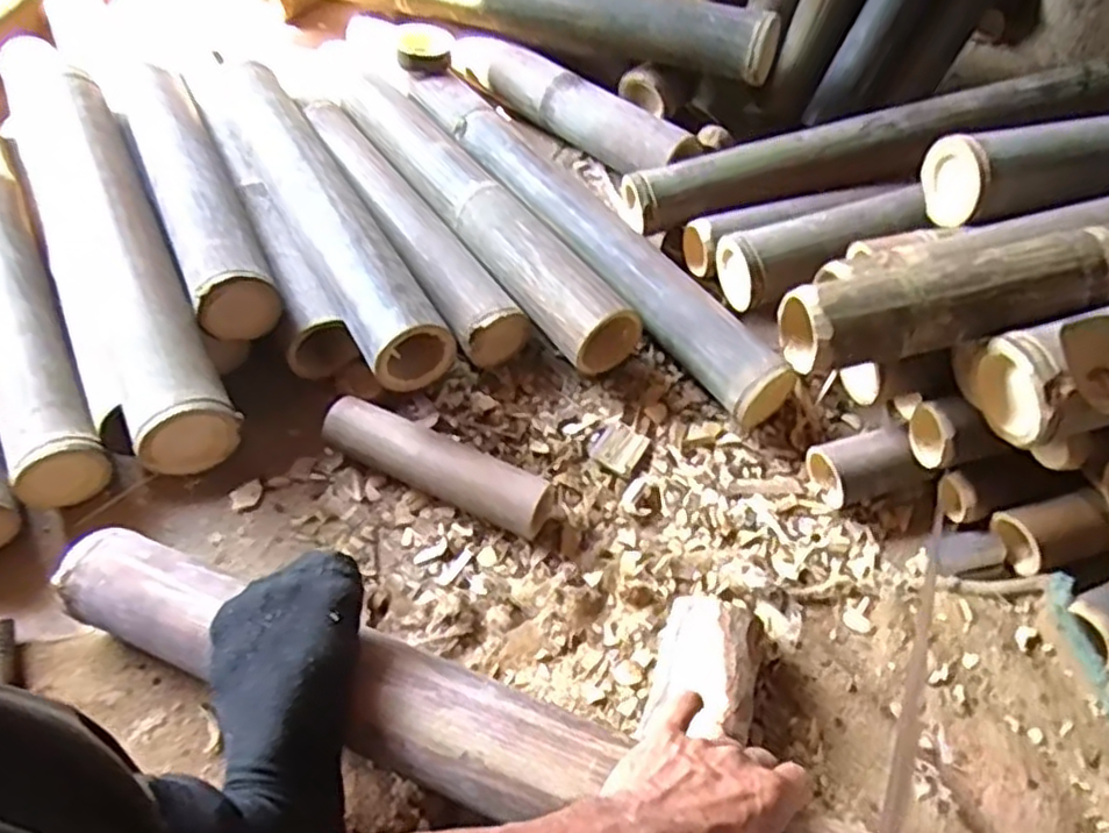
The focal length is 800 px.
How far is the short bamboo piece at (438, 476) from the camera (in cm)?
72.7
